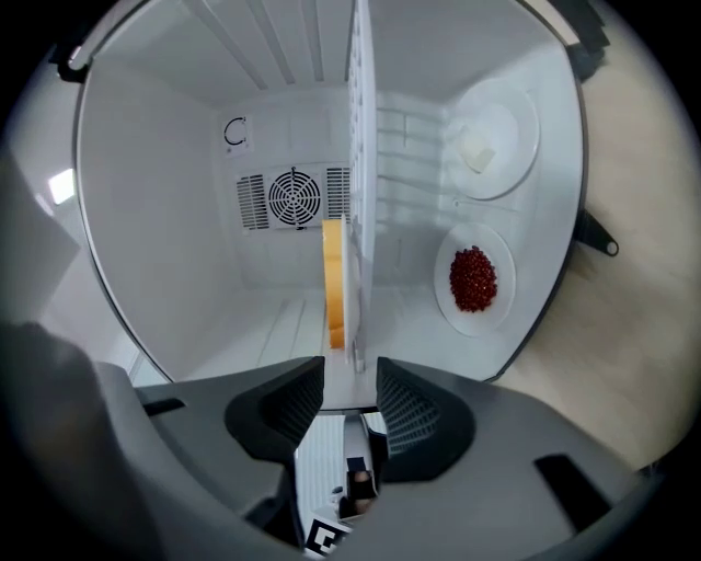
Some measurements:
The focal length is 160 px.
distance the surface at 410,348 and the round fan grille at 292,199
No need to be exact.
27 cm
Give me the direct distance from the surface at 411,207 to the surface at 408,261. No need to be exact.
10 cm
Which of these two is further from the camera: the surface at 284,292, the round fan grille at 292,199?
the surface at 284,292
